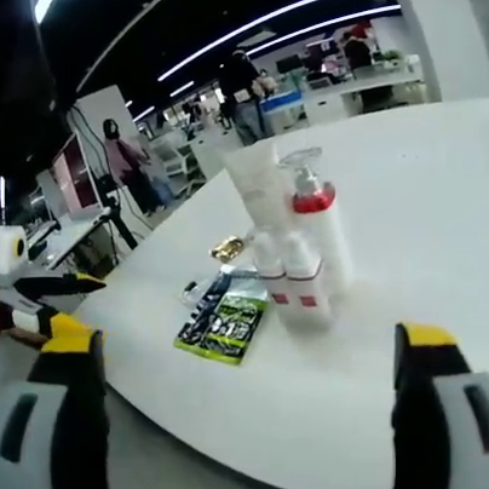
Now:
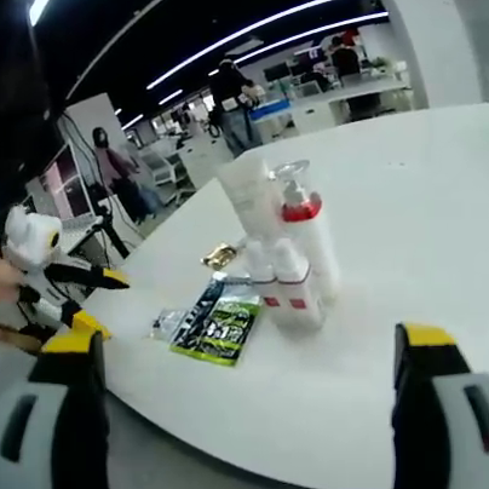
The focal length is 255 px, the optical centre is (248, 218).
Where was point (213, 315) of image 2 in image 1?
[219, 310]
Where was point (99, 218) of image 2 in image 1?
[107, 209]
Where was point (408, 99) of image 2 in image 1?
[421, 93]
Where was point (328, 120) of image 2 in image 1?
[340, 112]
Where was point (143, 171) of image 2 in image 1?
[154, 162]
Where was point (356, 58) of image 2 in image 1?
[368, 51]
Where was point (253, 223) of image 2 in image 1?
[262, 214]
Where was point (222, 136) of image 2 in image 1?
[234, 127]
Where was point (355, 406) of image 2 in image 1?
[364, 412]
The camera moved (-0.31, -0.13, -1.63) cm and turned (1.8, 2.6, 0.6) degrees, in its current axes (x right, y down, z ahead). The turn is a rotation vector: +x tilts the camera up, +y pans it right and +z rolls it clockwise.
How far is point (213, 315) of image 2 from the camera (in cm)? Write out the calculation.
Same point in image 1: (219, 310)
Lens distortion: too large to triangulate
Depth: about 33.2 cm
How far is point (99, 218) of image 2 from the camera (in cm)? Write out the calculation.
Same point in image 1: (107, 209)
Lens distortion: too large to triangulate
Depth: about 64.2 cm
